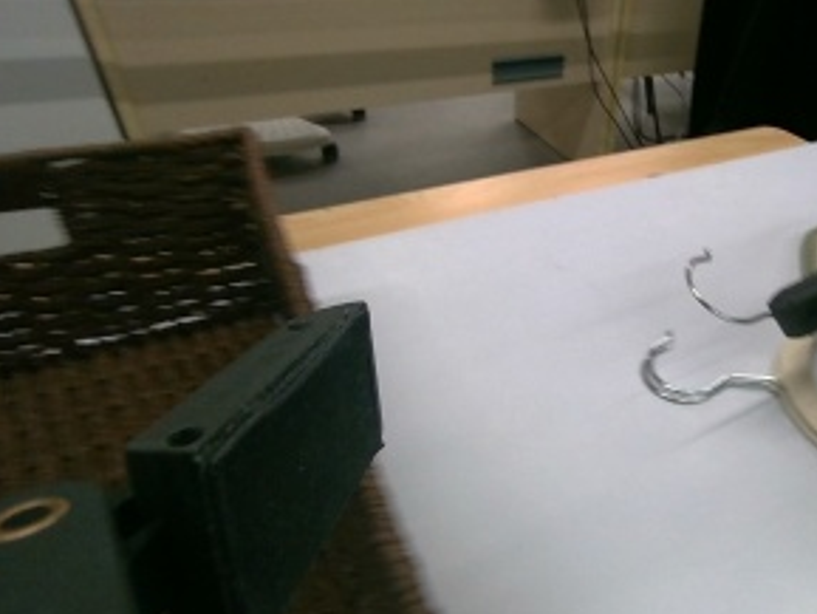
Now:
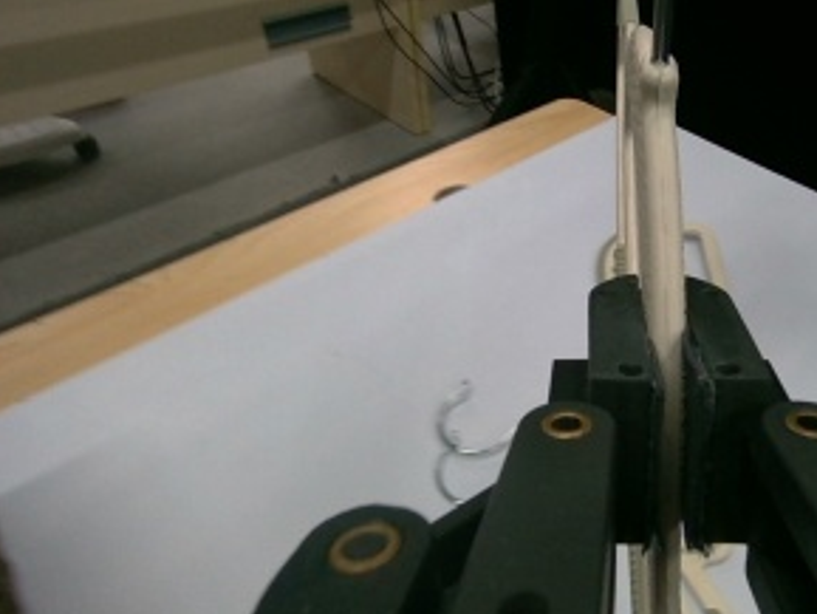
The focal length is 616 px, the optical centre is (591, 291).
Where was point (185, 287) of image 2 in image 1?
[435, 205]
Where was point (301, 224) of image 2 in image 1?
[530, 179]
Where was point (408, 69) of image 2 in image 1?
[602, 119]
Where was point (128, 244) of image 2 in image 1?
hidden
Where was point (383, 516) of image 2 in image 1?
on the gripper
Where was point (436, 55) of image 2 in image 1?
[628, 113]
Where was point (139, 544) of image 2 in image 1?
[394, 358]
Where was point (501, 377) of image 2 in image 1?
[703, 310]
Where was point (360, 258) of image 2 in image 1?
[582, 205]
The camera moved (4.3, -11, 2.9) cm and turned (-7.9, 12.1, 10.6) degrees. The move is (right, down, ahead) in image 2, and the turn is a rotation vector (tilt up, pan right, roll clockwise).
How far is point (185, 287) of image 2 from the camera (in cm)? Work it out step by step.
In image 1: (435, 205)
Lens distortion: small
Without the rotation = (435, 205) rotated by (7.9, -12.1, -10.6) degrees = (257, 152)
Disparity in y = 152 - 287 = -135 px
Pixels from centre = 152 - 291 = -139 px
Depth = (focal length * move down - pixels from centre * move ahead) / disparity = (616 * (-11) - (-139) * 2.9) / (-135) = (-6776 - (-403.1)) / (-135) = -6372.9 / (-135) = 47.2 cm
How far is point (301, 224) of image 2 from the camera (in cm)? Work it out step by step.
In image 1: (530, 179)
Lens distortion: small
Without the rotation = (530, 179) rotated by (7.9, -12.1, -10.6) degrees = (360, 108)
Disparity in y = 108 - 224 = -116 px
Pixels from centre = 108 - 291 = -183 px
Depth = (focal length * move down - pixels from centre * move ahead) / disparity = (616 * (-11) - (-183) * 2.9) / (-116) = (-6776 - (-530.7)) / (-116) = -6245.3 / (-116) = 53.8 cm
